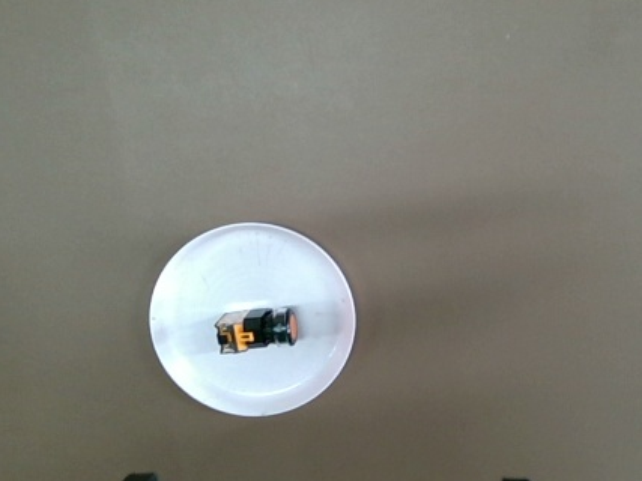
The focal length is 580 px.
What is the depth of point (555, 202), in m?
0.548
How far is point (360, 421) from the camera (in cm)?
58.3
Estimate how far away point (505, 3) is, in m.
0.500
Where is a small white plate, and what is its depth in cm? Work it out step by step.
Position in the image: (241, 266)
Opposite edges: (151, 319), (355, 319)
Size in the image = 355 - 151 = 204 px
Actual size ≈ 18.5 cm
Distance = focal length * actual size / size in the image = 580 * 18.5 / 204 = 52.6 cm
